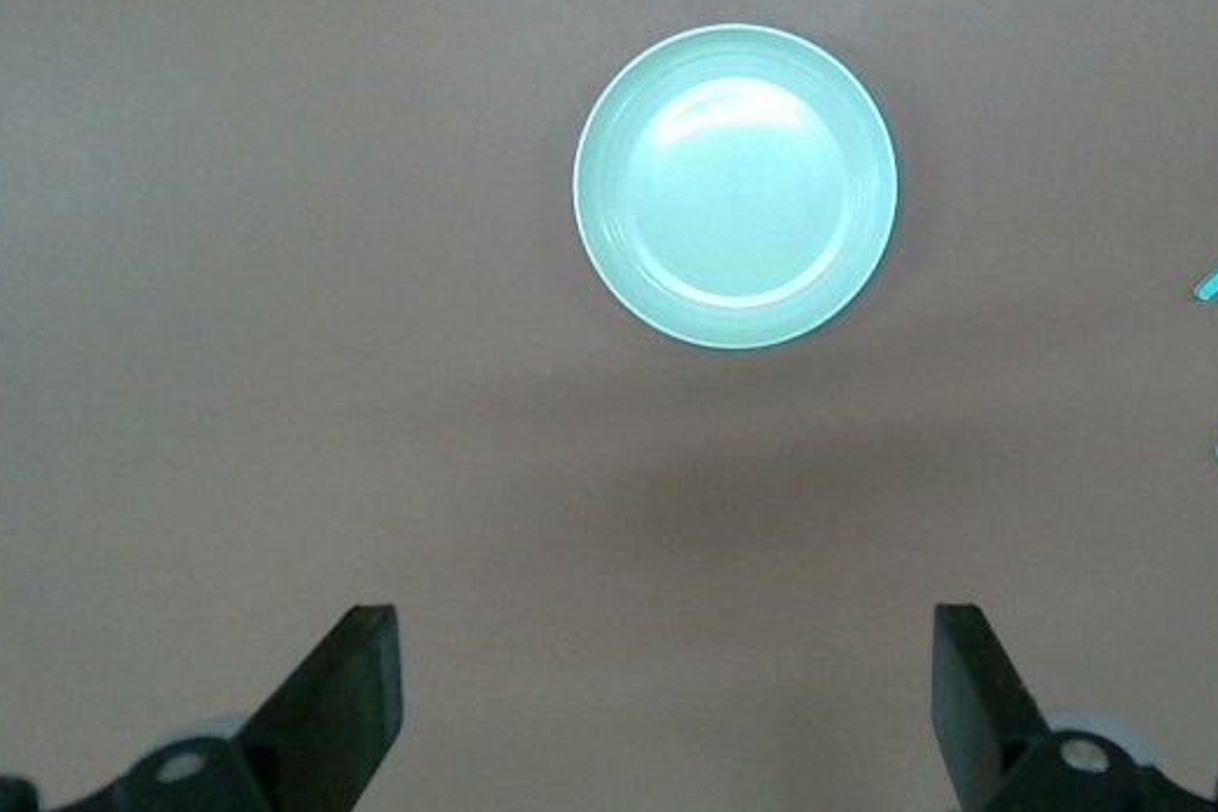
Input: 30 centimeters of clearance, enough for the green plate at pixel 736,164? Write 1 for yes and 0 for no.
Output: 1
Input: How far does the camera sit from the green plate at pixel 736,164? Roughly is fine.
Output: about 57 centimeters
